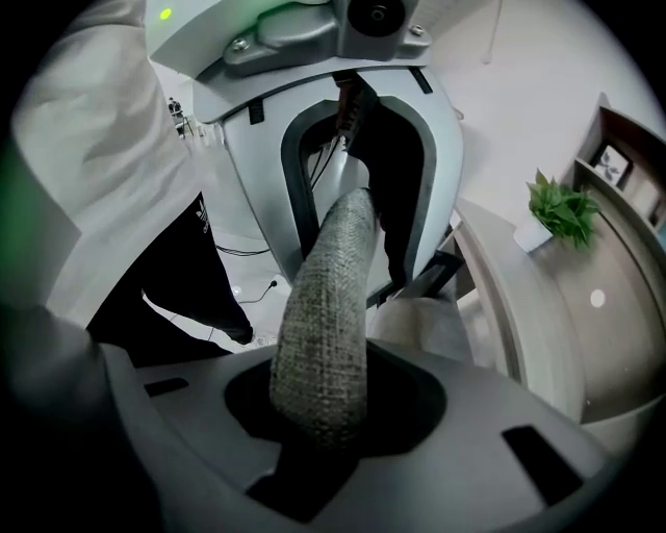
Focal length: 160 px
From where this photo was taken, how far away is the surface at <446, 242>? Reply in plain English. The camera is separated from the surface at <446, 242> by 42.3 cm.
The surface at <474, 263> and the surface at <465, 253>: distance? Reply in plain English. Measured in 3D, the distance from the surface at <474, 263> to the surface at <465, 253> is 4.3 cm.
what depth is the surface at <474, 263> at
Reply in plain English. The distance from the camera to the surface at <474, 263> is 29.0 cm.
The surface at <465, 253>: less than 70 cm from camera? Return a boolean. true
